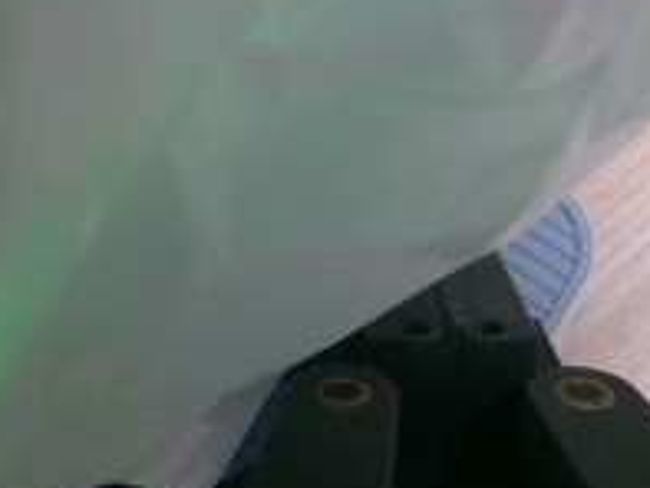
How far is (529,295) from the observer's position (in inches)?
4.23

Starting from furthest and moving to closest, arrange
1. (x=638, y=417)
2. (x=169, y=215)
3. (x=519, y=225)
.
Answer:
(x=169, y=215) → (x=519, y=225) → (x=638, y=417)

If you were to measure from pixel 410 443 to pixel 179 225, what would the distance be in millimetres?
63

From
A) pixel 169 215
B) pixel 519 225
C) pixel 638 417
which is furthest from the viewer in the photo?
pixel 169 215

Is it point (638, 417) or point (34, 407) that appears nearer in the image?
point (638, 417)

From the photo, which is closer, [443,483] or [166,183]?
[443,483]

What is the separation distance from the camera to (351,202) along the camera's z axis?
122 millimetres

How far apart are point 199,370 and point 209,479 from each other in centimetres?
2.2

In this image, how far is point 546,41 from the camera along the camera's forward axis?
0.407 ft

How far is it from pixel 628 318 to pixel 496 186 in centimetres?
3.0

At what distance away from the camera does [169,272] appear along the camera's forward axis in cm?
12.4

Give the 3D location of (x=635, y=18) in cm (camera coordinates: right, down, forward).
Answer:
(5.5, -4.0, 12.3)

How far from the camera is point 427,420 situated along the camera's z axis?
0.080m

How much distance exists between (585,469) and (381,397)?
21mm

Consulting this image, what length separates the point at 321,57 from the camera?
131 mm

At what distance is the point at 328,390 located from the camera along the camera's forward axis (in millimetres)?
77

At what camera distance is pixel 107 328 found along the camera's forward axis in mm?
122

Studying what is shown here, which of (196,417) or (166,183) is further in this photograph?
(166,183)

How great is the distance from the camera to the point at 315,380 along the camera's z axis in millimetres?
78

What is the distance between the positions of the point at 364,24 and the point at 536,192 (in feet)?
0.148

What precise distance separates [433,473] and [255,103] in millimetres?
77

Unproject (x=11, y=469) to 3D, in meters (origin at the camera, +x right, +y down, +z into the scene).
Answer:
(-0.050, 0.036, 0.115)

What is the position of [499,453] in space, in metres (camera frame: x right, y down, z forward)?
(0.020, 0.023, 0.078)
